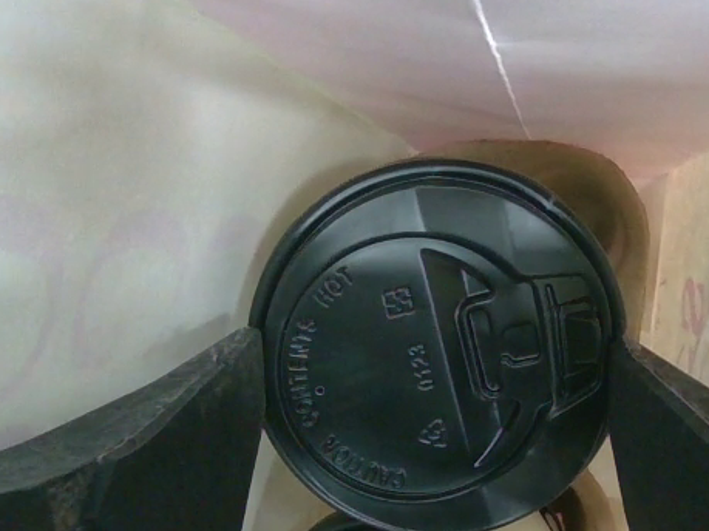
Is pixel <431, 385> more distant from the camera than 0.18 meters?
No
distance camera pixel <607, 380>
Answer in a sentence.
I'd estimate 0.140 meters.
From this vantage point, how far off is pixel <570, 238>? Answer in a sentence.
That's 0.135 meters.
Going by depth from the camera, is pixel <74, 507> the nearer one relative to pixel <190, 369>?
Yes
Report the depth value at pixel <11, 457>. Answer in a sentence.
I'd estimate 0.087 meters.
Along the viewing direction, how far away is pixel <626, 466>? Tell me briefly.
0.124 meters or so.
